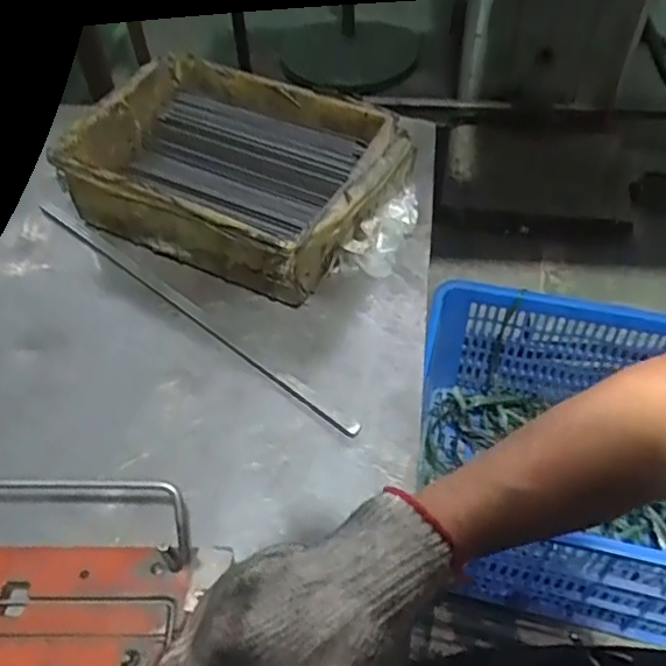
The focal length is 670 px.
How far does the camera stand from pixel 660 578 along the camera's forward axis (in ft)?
2.831

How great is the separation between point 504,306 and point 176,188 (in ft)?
2.187

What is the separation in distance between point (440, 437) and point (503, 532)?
36.92 inches

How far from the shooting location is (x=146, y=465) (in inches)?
17.71

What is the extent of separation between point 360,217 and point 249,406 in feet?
0.592

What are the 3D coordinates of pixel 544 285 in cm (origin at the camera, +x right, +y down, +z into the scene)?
(48.9, -10.9, 154.9)

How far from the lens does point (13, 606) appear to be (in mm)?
388

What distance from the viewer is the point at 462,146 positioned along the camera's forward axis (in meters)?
1.791

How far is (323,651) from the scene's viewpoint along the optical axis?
269 millimetres

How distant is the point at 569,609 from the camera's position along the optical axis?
1.005 meters

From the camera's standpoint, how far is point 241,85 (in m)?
0.638

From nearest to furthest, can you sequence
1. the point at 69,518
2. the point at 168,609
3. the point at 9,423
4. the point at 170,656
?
the point at 170,656, the point at 168,609, the point at 69,518, the point at 9,423

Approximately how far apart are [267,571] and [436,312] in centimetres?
92.3

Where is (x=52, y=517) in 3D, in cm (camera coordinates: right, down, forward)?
(-18.0, 11.8, 43.0)

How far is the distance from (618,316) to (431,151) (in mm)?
537

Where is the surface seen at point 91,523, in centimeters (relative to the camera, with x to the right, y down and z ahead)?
(-15.3, 12.1, 42.5)

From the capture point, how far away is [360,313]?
1.746 ft

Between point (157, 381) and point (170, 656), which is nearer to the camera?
point (170, 656)

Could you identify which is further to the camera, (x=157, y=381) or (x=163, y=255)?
(x=163, y=255)

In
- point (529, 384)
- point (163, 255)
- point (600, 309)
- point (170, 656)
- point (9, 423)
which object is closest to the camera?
point (170, 656)

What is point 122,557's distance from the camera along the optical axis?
0.404m

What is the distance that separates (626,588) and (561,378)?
40.9cm

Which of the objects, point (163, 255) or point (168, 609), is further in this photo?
point (163, 255)
